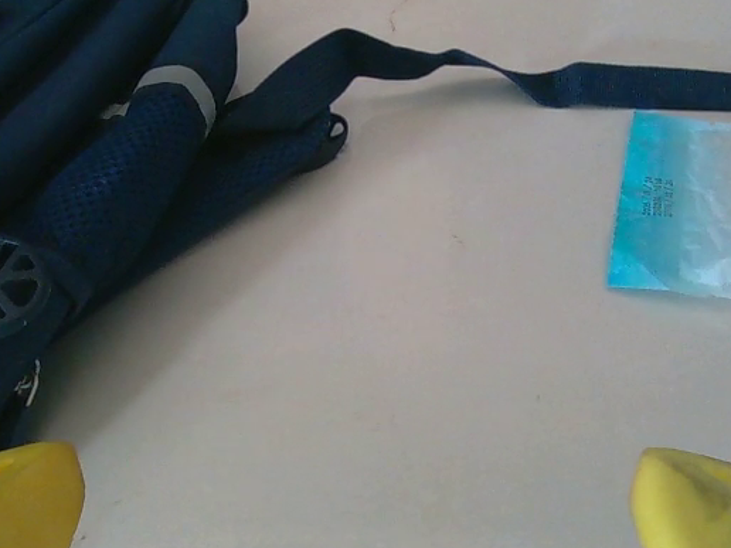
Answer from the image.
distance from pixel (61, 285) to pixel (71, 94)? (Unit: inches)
3
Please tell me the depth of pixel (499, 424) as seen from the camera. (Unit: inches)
6
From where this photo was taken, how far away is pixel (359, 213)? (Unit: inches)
9
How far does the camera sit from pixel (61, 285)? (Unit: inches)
6
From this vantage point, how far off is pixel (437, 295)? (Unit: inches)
8
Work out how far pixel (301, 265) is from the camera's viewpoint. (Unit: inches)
8
